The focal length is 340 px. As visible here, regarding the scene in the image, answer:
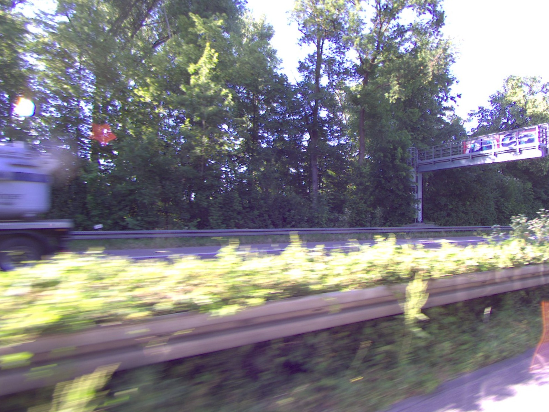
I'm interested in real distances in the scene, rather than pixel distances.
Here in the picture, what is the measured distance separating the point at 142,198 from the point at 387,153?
1905 cm

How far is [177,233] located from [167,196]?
3.10m

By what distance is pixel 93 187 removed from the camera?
376 inches

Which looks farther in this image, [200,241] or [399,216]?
[399,216]

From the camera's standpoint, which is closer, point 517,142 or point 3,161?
point 3,161

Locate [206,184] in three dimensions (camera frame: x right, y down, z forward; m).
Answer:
(-3.99, -1.21, 19.73)

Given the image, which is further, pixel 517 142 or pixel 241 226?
pixel 517 142

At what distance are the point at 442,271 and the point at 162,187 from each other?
16.6 m

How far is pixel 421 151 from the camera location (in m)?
30.3

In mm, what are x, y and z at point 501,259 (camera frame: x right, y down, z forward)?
(3018, 680, 4461)

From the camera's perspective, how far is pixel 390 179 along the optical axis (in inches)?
1074

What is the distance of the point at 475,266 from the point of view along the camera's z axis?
4.14 m

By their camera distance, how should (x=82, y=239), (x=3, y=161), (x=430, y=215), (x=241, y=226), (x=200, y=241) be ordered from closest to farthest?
(x=82, y=239), (x=3, y=161), (x=200, y=241), (x=241, y=226), (x=430, y=215)

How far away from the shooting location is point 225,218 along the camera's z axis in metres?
20.1

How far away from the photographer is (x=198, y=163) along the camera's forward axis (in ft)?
78.0

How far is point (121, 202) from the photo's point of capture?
1711 centimetres

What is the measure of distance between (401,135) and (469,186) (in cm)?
1071

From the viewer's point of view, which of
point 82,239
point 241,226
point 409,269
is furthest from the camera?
point 241,226

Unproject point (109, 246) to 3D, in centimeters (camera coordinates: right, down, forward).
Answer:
(-458, 108, 943)

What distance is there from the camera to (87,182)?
9.39 metres

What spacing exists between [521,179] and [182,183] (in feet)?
131

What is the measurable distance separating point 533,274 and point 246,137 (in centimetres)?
2132

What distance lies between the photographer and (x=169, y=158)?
1883cm
